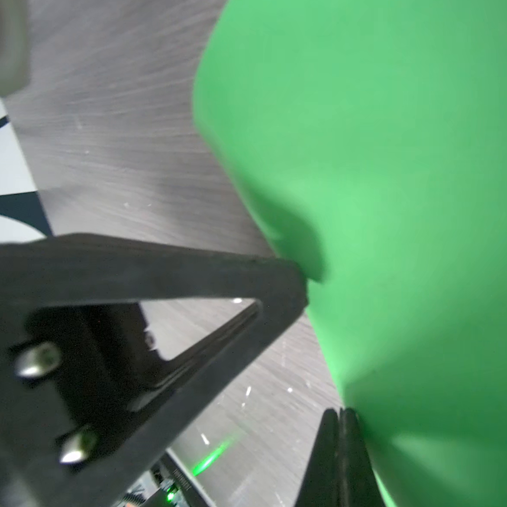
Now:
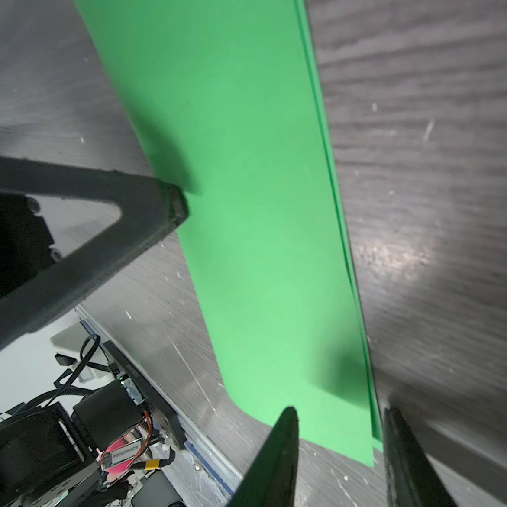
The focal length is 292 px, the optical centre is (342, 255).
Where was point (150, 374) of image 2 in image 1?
[211, 494]
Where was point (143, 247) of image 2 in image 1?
moved
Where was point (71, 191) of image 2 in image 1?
moved
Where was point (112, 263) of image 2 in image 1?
moved
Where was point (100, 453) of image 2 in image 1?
out of view
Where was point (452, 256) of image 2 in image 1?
out of view
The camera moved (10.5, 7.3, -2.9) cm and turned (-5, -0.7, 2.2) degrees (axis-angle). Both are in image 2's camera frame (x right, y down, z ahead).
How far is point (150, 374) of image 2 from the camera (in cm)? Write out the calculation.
In image 1: (211, 494)
Lens distortion: small, but non-square pixels can throw off triangulation
Depth by eye ≈ 34.1 cm
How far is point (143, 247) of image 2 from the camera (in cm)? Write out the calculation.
In image 1: it moved, so can't triangulate
Depth by eye ≈ 10.3 cm
